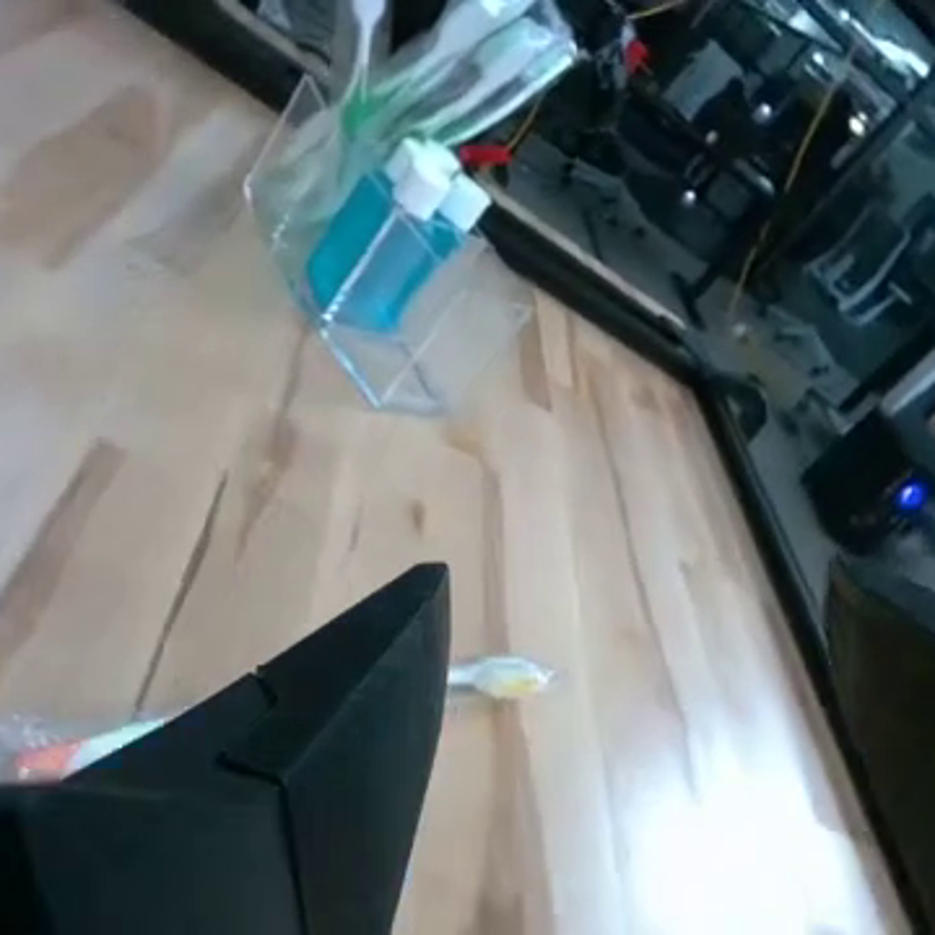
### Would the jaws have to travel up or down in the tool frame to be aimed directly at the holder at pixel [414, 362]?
To aim directly at the holder at pixel [414, 362], the end effector must shift, in its own frame, down.

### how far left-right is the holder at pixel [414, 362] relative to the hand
The left-right offset of the holder with respect to the end effector is 10.1 centimeters to the left.

